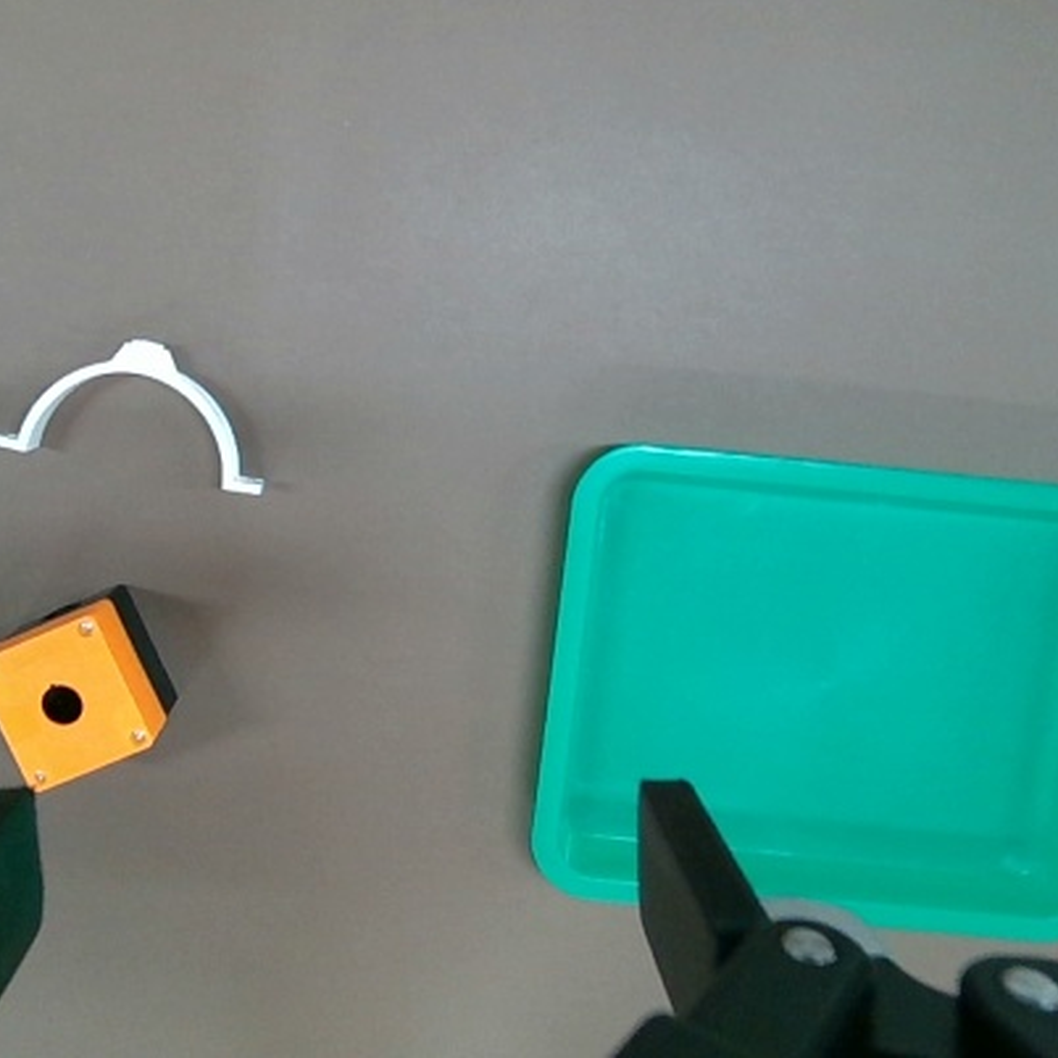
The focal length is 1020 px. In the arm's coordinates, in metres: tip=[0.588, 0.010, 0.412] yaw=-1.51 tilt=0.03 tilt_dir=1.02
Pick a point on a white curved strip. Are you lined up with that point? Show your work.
White curved strip: pixel (146, 359)
Where the gripper would land: (397, 462)
Gap right in the picture ≈ -0.138 m
Gap up in the picture ≈ 0.061 m
Picture right, in the arm's axes = (cos(yaw), sin(yaw)) = (cos(-1.51), sin(-1.51)) = (0.061, -0.998)
Picture up, in the arm's axes = (-sin(yaw), cos(yaw)) = (0.998, 0.061)
Move = gap right × picture right + gap up × picture up = -0.138 × (0.061, -0.998) + 0.061 × (0.998, 0.061) = (0.052, 0.141) m
Target = tip + move = (0.588, 0.010) + (0.052, 0.141) = (0.640, 0.151) m
Distance to move = √(0.052² + 0.141²) = 0.150 m
Lined up (within 0.02 m)? 0.150 ≥ 0.02, so no
